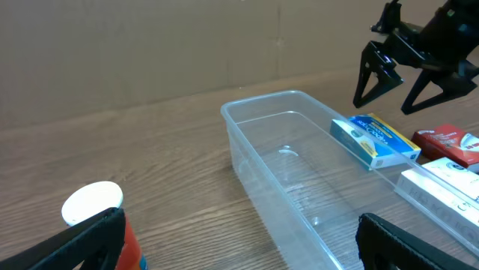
Along the horizontal axis of the image, is the white cap near <99, 196> left or right of the red box near <444, 142>?
=> left
Does the red box near <444, 142> need to move down or up in the image so that it reaches the white cap near <99, 196>?
=> down
Toward the white cap near <99, 196>: does the red box near <444, 142> go closer to the camera or farther from the camera?
=> closer
